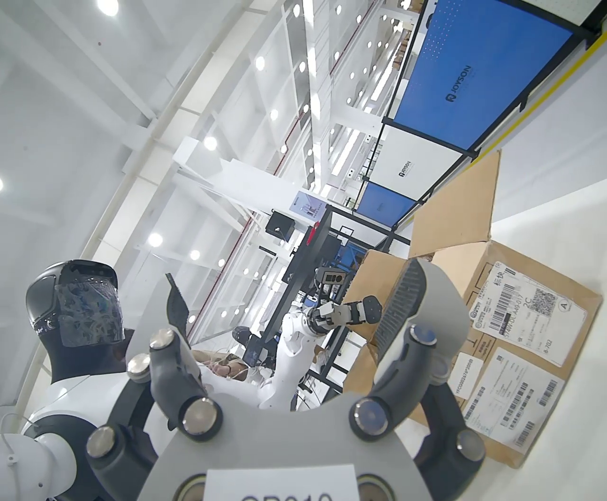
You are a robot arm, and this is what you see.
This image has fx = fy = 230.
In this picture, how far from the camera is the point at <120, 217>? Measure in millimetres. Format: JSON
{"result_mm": 3024}
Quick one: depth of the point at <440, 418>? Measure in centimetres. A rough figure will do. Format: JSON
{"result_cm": 7}
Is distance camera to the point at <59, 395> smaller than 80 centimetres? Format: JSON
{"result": true}
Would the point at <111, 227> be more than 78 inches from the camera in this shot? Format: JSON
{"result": true}
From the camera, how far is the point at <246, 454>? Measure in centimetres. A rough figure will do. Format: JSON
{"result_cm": 5}
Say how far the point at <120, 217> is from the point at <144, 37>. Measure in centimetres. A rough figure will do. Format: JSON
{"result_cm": 225}
